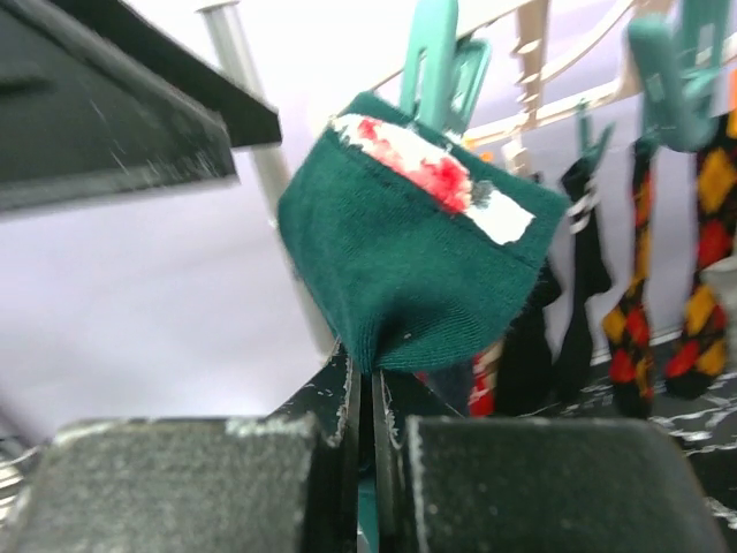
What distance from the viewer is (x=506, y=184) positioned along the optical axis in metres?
0.102

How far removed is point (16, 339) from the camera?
527mm

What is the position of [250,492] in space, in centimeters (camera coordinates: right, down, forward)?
(-0.8, 1.5, 3.1)

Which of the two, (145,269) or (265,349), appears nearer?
(145,269)

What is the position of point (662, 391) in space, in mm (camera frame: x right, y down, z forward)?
(366, 138, 563)

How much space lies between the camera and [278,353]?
60.4 centimetres

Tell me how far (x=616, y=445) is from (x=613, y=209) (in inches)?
21.80

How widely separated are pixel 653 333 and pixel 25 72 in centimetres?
75.2

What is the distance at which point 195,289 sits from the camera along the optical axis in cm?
54.0

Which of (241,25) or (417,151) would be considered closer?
(417,151)

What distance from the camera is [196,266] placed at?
52.5 cm

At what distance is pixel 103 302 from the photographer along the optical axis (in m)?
0.526

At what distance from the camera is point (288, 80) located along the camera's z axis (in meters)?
0.439

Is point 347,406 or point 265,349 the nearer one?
point 347,406

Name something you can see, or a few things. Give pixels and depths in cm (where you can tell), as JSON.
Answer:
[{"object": "teal clip", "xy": [438, 63]}, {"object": "dark teal sock", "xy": [415, 265], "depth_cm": 9.9}]

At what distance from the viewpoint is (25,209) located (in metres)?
0.089

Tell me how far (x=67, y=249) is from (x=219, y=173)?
1.632 feet

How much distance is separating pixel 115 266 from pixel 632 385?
62.5 centimetres
